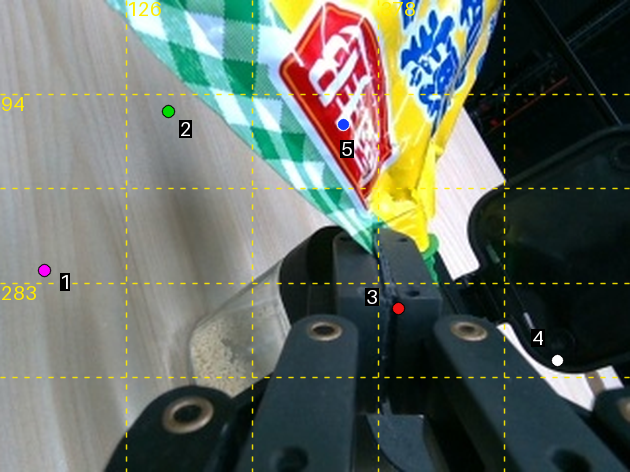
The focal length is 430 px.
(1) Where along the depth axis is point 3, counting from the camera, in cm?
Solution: 7.9 cm
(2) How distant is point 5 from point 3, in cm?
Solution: 3.6 cm
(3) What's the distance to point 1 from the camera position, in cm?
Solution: 15.3 cm
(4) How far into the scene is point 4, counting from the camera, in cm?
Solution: 15.1 cm
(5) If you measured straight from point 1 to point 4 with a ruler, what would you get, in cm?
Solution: 18.7 cm
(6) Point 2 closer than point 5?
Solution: no
